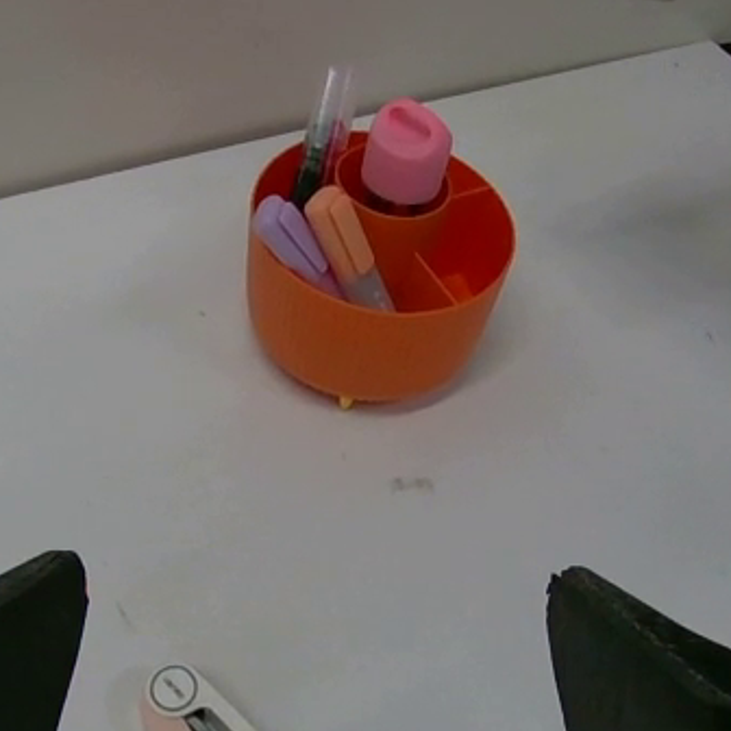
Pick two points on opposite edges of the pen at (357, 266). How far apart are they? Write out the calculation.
Actual span ~ 7.1 cm
Opposite edges: (320, 192), (379, 310)
Apparent span = sqrt((379 - 320)**2 + (310 - 192)**2) = 132 px
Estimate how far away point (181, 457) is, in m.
0.479
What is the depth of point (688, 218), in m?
0.668
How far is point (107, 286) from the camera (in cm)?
53.9
